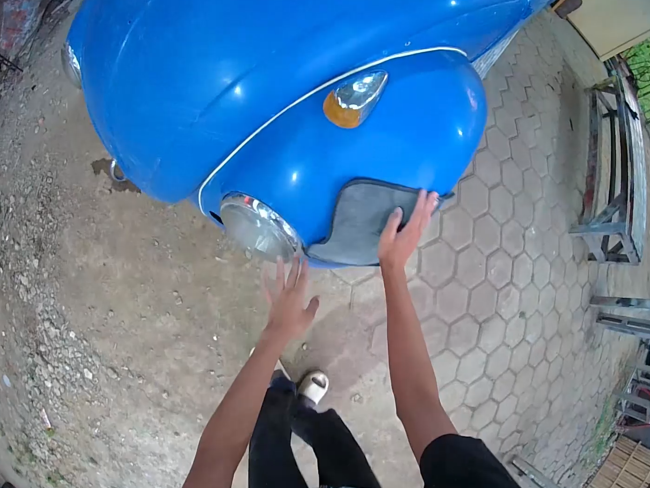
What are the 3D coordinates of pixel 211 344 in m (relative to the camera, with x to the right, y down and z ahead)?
(-0.496, 0.434, 1.119)

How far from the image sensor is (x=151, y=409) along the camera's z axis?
101.9 centimetres

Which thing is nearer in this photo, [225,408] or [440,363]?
[225,408]

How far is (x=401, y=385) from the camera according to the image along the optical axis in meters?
0.411

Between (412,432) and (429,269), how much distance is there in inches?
37.91

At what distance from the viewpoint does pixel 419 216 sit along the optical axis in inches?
20.77

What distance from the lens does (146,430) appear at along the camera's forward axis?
0.990 m

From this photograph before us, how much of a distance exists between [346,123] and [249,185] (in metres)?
0.272

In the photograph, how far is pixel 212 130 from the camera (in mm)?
486

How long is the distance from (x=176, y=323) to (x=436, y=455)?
113.4 centimetres

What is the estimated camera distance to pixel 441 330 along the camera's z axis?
4.030 ft

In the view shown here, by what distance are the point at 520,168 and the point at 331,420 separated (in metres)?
1.621

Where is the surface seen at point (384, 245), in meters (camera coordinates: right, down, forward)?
(0.113, 0.003, 0.535)

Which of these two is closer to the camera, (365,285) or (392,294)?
(392,294)

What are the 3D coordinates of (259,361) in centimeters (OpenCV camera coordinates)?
(-10.9, 19.5, 44.0)

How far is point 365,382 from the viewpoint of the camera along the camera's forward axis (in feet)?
3.824

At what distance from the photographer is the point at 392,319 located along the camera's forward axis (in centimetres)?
49.3

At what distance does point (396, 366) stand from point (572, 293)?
6.061 feet

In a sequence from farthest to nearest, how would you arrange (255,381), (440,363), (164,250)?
1. (440,363)
2. (164,250)
3. (255,381)

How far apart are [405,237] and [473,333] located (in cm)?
105.7

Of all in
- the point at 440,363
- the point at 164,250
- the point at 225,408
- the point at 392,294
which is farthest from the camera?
the point at 440,363

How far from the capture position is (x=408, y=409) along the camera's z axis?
0.378 m

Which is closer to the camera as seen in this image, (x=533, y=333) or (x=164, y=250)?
(x=164, y=250)
